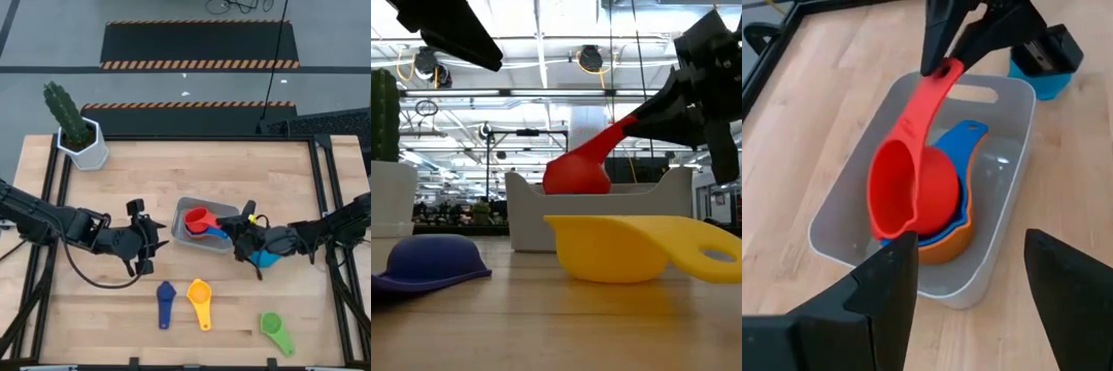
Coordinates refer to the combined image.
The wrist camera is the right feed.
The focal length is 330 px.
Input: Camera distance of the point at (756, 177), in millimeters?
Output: 430
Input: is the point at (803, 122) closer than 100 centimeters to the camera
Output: Yes
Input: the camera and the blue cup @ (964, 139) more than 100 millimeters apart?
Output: Yes
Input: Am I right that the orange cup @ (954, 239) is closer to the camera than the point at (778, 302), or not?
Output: Yes
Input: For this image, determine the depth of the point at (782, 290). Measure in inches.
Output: 13.2
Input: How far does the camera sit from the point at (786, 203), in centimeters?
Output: 39.2
